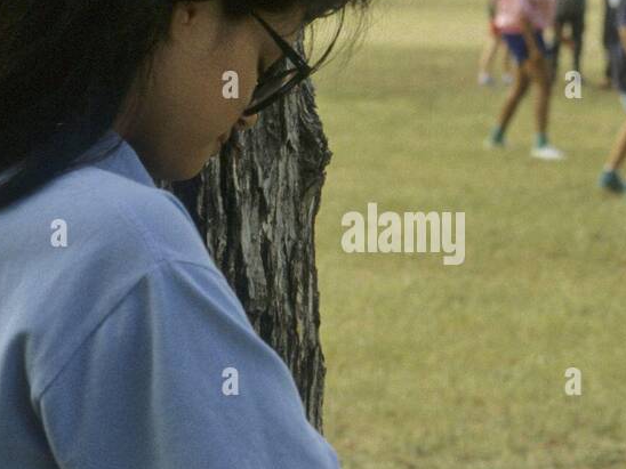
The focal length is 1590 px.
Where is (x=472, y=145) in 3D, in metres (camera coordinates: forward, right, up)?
(12.87, 1.29, 0.72)

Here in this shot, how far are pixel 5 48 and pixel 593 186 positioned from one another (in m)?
9.78

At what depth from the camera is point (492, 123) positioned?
1421 centimetres

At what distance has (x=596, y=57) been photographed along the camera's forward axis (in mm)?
20274

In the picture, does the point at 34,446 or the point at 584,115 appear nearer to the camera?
the point at 34,446

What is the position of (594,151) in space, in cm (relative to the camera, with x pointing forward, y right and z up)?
(1266, 226, 67)

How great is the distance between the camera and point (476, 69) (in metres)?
19.0

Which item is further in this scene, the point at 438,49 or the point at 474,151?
the point at 438,49

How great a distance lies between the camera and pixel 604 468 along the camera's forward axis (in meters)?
5.48

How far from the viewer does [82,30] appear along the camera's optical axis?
1.44 meters

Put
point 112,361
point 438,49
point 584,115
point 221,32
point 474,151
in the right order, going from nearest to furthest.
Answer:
1. point 112,361
2. point 221,32
3. point 474,151
4. point 584,115
5. point 438,49

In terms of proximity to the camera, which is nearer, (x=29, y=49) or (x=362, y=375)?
(x=29, y=49)

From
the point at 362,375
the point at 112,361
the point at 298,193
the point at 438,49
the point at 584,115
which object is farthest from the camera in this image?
the point at 438,49

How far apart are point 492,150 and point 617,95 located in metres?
4.35

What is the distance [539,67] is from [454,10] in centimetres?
1762

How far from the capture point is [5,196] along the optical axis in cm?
135

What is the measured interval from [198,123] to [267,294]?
0.86 meters

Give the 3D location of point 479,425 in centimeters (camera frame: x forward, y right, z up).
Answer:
(591, 62, -71)

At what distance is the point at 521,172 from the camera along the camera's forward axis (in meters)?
11.6

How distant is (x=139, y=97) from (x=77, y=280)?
0.26 metres

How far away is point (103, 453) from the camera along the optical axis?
1291 millimetres

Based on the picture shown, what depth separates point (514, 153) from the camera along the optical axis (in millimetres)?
12482

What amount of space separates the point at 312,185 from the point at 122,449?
1165 mm
